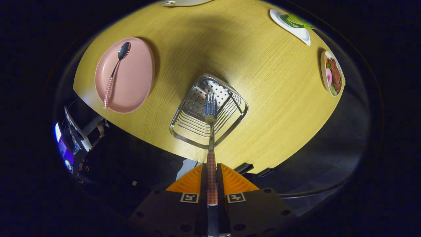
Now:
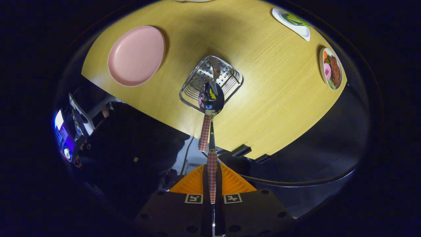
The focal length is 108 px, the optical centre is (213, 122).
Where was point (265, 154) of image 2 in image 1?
[267, 168]
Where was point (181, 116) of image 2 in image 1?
[177, 140]
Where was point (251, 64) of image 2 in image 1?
[251, 80]
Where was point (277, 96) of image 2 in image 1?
[279, 113]
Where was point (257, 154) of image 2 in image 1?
[259, 169]
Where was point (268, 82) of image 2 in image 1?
[270, 99]
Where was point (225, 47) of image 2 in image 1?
[222, 61]
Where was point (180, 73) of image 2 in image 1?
[171, 95]
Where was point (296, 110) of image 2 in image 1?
[299, 123]
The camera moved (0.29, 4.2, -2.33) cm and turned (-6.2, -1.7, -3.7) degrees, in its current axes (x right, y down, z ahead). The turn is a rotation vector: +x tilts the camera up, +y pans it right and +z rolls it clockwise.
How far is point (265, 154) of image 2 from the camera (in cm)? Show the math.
Match in image 1: (267, 168)
Lens distortion: too large to triangulate
Depth by eye ≈ 46.8 cm
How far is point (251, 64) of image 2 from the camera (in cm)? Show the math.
Match in image 1: (251, 80)
Lens distortion: too large to triangulate
Depth by eye ≈ 20.6 cm
